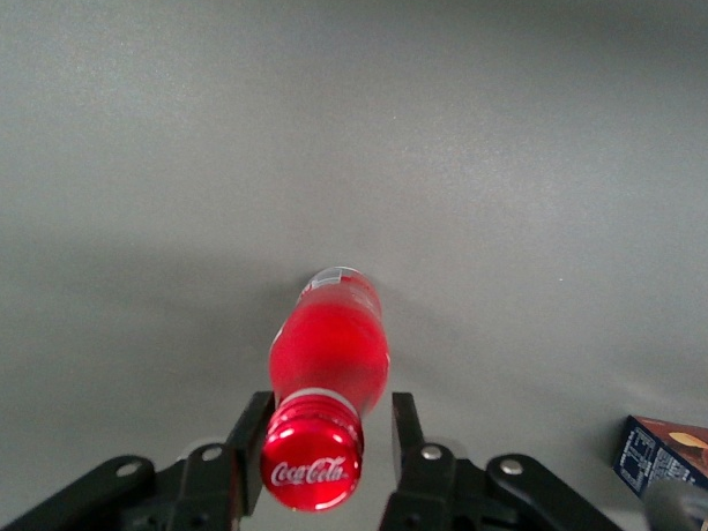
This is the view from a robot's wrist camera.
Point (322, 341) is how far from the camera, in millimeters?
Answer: 162 millimeters
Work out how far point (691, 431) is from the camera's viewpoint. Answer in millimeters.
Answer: 308 millimeters
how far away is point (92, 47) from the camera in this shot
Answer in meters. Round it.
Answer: 0.26 meters
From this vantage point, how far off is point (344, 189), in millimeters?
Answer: 279 millimeters
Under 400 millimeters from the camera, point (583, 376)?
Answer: Yes
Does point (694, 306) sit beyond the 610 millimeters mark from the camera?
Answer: No
